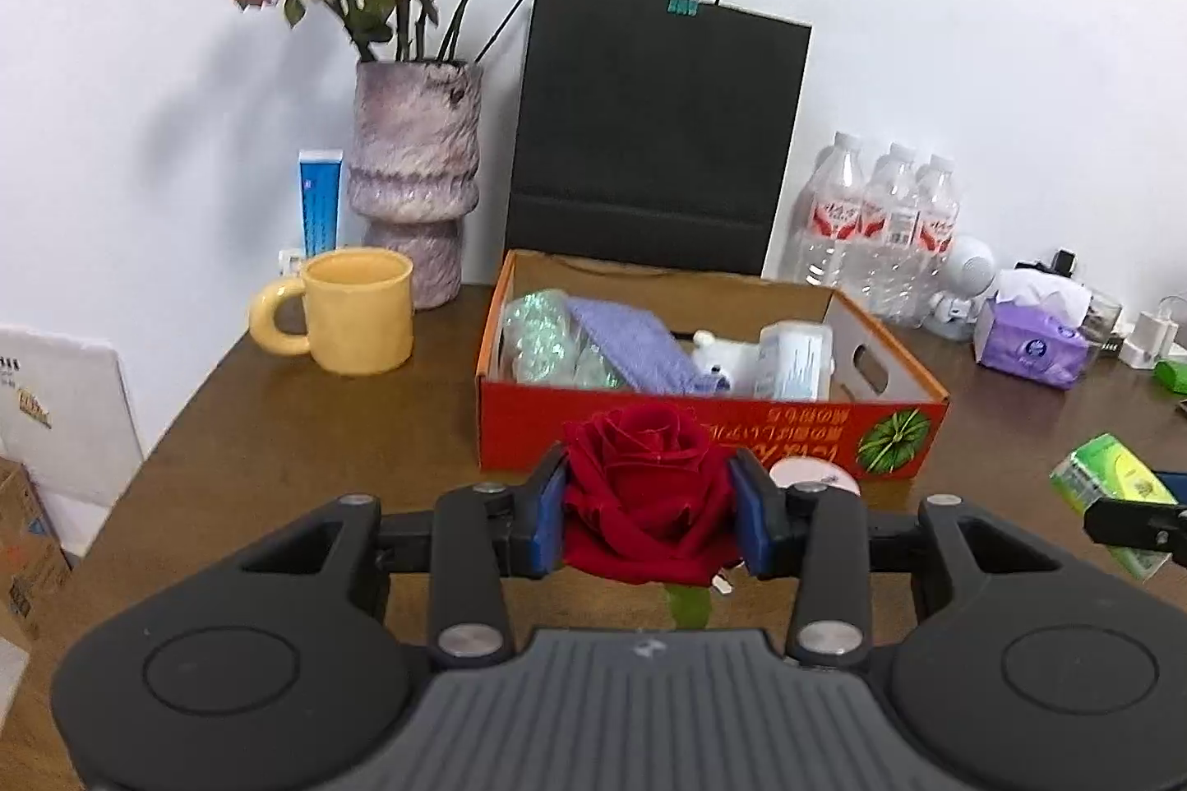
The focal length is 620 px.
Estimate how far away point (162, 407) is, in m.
0.685
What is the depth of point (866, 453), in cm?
42.0
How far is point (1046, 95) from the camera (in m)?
0.722
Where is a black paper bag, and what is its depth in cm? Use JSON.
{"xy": [658, 145], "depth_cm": 55.2}
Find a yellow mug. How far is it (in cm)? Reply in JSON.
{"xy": [354, 317], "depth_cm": 43.8}
